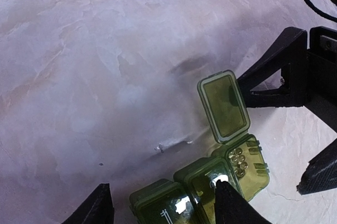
[INFO] gap fingertips the containers near <202, 189> (centimetres): 2
